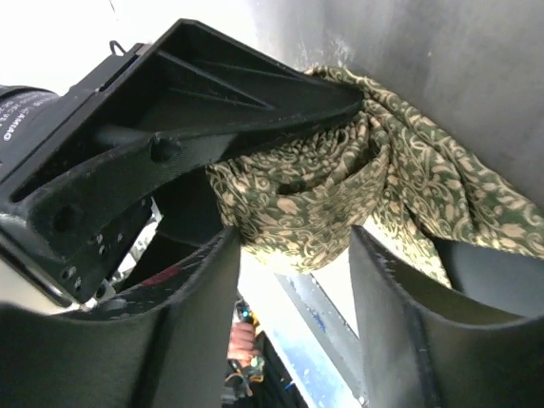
Please check if the fingers are aligned to the fabric at pixel (387, 172) within 2 cm.
No.

